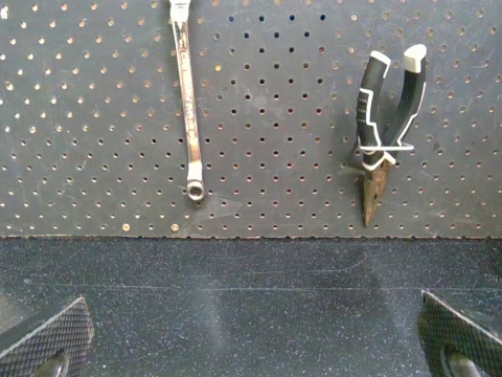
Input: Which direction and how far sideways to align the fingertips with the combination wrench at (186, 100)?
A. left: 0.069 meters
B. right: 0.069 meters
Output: A.
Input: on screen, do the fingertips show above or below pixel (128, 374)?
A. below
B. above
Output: B.
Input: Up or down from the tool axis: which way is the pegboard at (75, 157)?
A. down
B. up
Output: A.
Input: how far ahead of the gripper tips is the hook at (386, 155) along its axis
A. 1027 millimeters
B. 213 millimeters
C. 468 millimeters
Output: B.
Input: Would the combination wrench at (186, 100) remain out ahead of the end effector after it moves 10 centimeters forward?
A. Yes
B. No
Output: A.
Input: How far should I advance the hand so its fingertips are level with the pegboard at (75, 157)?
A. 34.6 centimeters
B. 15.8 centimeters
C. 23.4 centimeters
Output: C.
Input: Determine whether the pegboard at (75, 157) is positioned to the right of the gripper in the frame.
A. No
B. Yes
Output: A.
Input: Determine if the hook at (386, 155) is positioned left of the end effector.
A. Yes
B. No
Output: B.
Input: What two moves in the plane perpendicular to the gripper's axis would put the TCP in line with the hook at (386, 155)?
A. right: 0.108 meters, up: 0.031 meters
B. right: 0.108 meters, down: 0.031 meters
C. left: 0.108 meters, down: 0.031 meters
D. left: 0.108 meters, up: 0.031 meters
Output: B.
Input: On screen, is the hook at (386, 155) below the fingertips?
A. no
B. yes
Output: A.
